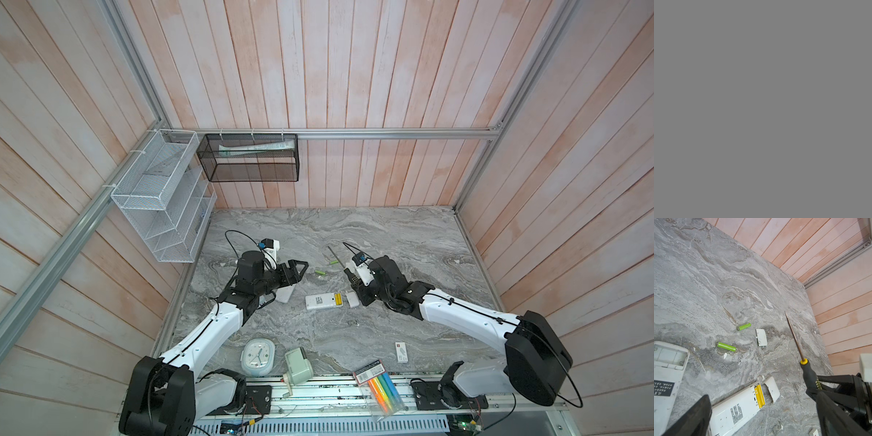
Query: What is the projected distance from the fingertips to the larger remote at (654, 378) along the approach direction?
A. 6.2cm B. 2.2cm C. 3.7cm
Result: A.
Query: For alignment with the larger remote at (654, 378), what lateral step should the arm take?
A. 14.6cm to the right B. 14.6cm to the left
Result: B.
